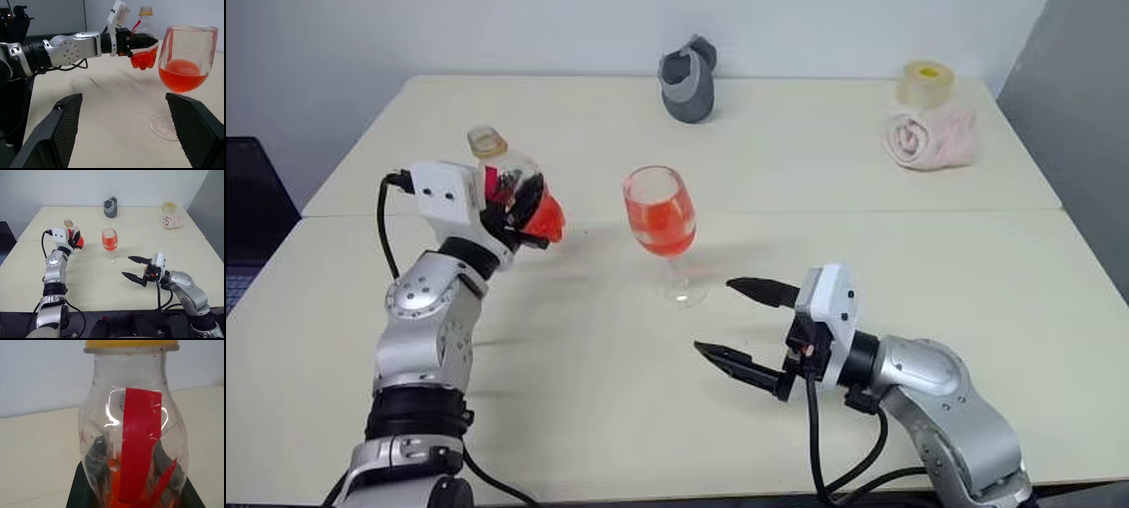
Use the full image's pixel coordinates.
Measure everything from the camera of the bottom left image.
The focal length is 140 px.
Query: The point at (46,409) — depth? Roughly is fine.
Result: I'd say 0.51 meters.
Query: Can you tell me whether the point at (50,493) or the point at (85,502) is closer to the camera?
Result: The point at (85,502) sits closer.
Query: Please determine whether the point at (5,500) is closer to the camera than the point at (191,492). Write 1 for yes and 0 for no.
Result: 0
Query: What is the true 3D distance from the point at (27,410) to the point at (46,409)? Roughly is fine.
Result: Looks like 0.06 meters.
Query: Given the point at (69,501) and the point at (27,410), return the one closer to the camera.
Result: Going with the point at (69,501).
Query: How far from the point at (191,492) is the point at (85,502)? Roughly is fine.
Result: ~0.05 meters
